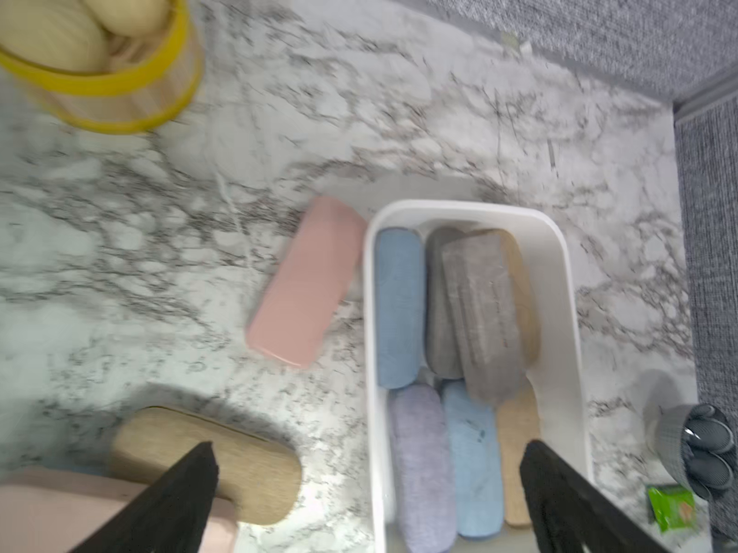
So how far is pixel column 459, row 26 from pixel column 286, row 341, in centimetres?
roughly 45.5 cm
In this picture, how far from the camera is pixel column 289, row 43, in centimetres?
roughly 35.3 cm
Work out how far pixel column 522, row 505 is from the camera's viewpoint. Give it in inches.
roughly 13.1 in
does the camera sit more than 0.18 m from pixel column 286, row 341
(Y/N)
Y
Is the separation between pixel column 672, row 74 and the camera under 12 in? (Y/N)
N
